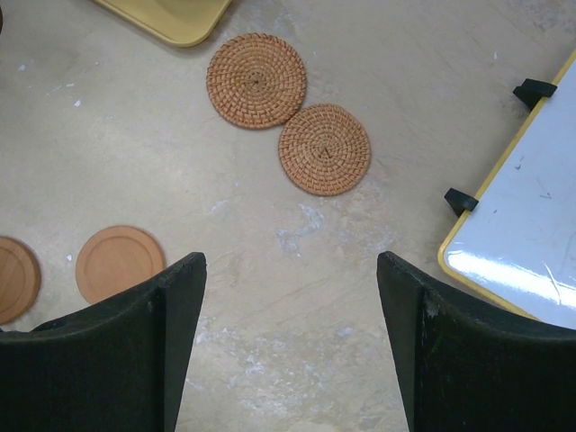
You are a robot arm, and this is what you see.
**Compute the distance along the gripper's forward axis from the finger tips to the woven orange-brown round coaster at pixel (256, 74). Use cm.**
That'd be 28.2 cm.

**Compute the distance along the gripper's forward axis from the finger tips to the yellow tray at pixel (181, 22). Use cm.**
That'd be 32.9 cm.

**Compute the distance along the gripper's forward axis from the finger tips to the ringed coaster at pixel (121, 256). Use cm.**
That'd be 11.7 cm.

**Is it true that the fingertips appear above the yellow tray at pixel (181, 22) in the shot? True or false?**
False.

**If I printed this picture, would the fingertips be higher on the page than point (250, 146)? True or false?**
False.

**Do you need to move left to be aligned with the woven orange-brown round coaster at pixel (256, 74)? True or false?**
true

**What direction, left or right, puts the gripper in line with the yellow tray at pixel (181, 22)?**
Confirmed: left.

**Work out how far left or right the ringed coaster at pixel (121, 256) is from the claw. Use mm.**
I'd say 177 mm to the left.

